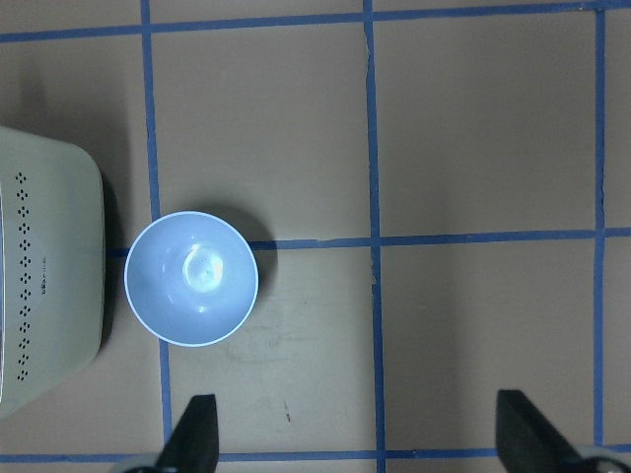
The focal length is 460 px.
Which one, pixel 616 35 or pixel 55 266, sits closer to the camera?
pixel 55 266

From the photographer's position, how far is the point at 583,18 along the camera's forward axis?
18.87 inches

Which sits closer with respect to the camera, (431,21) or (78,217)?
(78,217)

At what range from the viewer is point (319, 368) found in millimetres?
506

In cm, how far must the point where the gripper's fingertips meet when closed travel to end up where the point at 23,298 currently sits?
33.2

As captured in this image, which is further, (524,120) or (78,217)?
(524,120)

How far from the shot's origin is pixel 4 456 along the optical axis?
522 mm

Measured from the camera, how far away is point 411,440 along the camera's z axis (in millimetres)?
505

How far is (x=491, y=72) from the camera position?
48.5 centimetres

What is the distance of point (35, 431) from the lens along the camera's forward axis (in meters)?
0.521

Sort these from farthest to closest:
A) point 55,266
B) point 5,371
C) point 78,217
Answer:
point 78,217 → point 55,266 → point 5,371

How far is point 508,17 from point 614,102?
0.475ft

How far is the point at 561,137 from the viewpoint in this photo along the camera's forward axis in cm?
48.5

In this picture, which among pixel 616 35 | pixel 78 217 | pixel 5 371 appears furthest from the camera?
pixel 616 35

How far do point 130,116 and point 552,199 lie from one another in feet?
1.529

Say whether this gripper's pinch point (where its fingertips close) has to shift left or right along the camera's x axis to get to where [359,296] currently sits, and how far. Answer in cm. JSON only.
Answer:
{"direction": "right", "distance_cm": 3.3}

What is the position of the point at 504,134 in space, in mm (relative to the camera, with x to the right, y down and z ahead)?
(199, -111, 488)

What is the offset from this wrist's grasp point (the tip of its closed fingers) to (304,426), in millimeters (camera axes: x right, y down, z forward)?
(-28, 152, 349)

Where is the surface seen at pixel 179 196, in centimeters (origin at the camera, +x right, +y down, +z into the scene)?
(-15.3, -4.6, 50.6)

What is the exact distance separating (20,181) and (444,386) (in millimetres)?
454

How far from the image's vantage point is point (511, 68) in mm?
484

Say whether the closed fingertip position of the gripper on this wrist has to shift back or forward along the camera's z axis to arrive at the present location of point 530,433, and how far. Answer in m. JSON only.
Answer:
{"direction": "back", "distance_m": 0.041}

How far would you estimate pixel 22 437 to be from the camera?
52.1 cm

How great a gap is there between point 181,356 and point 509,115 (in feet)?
1.457

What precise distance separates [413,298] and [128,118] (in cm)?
36.9

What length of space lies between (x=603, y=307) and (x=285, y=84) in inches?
16.50

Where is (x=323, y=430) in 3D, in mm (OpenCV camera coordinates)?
(6, 214, 509)
